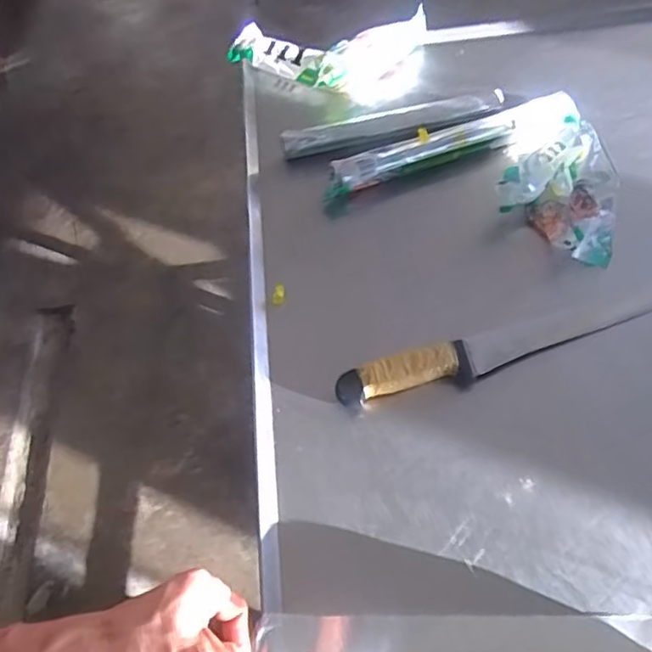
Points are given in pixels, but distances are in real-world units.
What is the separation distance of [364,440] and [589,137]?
46.8 centimetres

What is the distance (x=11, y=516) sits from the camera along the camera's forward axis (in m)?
1.343

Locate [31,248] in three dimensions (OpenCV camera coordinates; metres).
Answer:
(-0.837, -0.221, 1.691)

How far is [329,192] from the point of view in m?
0.757

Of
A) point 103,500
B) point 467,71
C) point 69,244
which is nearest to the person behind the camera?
point 467,71

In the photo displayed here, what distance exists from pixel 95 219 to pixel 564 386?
1501 mm

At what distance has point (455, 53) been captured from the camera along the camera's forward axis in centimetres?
91.0

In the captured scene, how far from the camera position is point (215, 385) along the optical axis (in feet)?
4.761

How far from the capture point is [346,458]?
0.577 metres

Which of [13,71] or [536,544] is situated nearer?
[536,544]

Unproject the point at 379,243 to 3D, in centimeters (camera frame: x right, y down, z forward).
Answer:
(7.1, -10.9, 78.5)

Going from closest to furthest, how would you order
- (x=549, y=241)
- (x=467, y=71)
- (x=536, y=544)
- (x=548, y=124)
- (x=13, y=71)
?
(x=536, y=544) → (x=549, y=241) → (x=548, y=124) → (x=467, y=71) → (x=13, y=71)

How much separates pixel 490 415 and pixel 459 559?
0.141m

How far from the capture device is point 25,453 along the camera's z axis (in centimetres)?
143.5

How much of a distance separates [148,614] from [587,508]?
1.249ft

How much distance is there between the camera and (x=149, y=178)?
172.2 cm

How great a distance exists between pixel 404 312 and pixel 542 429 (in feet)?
0.833

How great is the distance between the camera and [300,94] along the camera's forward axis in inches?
35.75

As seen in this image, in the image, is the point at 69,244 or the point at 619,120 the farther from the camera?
the point at 69,244

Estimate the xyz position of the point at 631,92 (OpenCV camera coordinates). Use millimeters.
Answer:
(440, -337, 857)

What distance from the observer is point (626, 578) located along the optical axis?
501 mm

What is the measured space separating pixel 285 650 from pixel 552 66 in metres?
0.825

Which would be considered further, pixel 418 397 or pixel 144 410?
pixel 144 410
